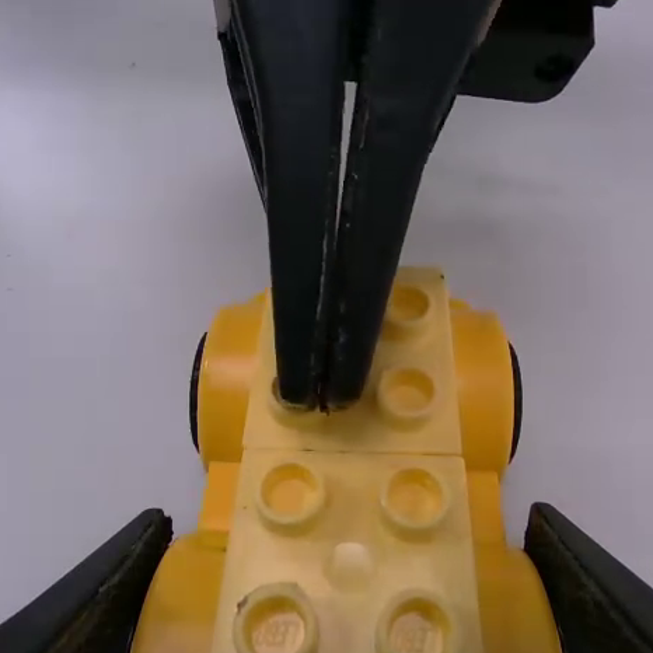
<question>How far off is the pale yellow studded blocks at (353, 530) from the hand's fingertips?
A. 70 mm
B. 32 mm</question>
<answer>B</answer>
